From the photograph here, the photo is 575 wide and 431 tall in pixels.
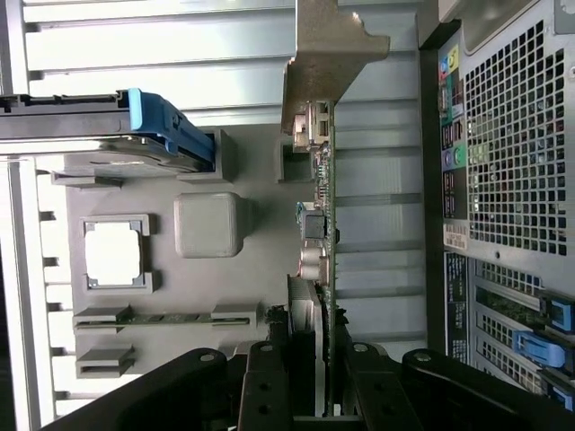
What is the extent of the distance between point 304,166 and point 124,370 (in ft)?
0.718

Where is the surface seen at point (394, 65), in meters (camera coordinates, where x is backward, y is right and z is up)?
(-0.291, 0.090, 0.128)

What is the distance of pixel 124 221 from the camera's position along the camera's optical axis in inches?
11.14

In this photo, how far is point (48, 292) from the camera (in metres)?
0.307

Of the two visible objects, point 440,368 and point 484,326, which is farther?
point 484,326

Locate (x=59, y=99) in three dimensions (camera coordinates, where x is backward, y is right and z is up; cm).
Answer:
(-14.6, -9.4, 5.0)

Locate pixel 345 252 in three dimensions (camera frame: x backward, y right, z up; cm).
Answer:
(-30.1, 5.0, -2.8)

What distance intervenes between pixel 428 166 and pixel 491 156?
67 mm

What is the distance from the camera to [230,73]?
29.5 centimetres

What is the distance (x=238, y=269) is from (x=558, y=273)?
0.705 ft

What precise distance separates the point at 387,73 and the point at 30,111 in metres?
0.252

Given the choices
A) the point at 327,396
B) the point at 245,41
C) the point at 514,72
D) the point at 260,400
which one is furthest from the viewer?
the point at 245,41

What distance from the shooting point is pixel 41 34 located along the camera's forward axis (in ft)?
0.978

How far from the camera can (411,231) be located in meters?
0.298

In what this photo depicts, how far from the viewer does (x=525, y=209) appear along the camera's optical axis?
18.5 cm

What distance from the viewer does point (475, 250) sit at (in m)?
0.234

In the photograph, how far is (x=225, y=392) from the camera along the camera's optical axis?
0.100 metres

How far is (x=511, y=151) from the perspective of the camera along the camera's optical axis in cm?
19.6

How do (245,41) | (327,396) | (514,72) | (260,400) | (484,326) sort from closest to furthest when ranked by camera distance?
(260,400), (327,396), (514,72), (484,326), (245,41)

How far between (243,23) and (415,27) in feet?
0.464

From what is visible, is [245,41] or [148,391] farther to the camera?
[245,41]

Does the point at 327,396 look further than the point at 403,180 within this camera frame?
No

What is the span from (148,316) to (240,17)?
26.0cm
